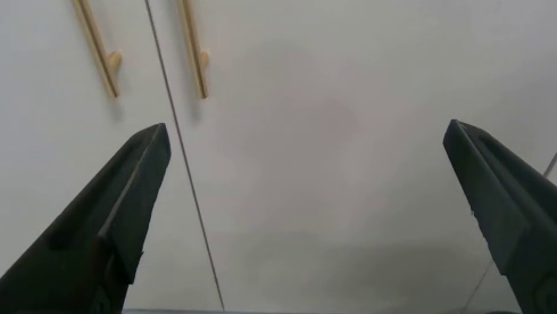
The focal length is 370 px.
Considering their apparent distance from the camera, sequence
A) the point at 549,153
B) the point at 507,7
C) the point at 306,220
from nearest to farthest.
the point at 507,7 → the point at 549,153 → the point at 306,220

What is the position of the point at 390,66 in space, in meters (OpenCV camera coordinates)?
(0.100, -0.081, 0.330)

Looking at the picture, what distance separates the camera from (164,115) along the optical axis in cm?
37.8

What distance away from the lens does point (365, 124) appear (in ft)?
1.228

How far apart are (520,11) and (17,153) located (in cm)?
51.8

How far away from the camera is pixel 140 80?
35.2cm

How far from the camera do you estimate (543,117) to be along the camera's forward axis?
1.172 ft

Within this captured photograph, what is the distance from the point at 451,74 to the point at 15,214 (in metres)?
0.552

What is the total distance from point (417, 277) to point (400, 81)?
0.347 metres

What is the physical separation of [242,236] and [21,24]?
0.341m

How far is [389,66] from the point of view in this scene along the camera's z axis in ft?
1.083

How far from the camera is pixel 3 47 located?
1.091ft

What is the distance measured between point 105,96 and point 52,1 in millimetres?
93

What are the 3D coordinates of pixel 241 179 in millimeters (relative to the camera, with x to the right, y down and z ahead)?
(-43, 26, 436)

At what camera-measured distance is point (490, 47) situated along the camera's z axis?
1.028ft

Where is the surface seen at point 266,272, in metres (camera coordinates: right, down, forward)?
(-0.018, 0.176, 0.572)

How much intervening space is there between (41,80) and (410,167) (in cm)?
38.7

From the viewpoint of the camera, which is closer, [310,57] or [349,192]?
[310,57]

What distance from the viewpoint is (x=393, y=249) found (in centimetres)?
51.5

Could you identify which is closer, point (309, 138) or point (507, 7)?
point (507, 7)

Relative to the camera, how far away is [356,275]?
56.7cm

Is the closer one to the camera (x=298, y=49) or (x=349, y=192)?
(x=298, y=49)

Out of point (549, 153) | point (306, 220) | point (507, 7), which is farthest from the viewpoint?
point (306, 220)
